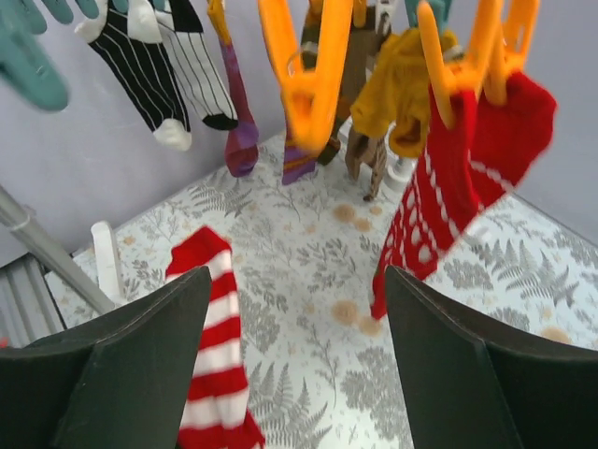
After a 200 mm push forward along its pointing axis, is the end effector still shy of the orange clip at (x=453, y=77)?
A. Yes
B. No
B
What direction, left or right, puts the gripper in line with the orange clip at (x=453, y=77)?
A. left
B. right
B
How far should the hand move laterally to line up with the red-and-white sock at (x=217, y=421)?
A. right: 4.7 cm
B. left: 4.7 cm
B
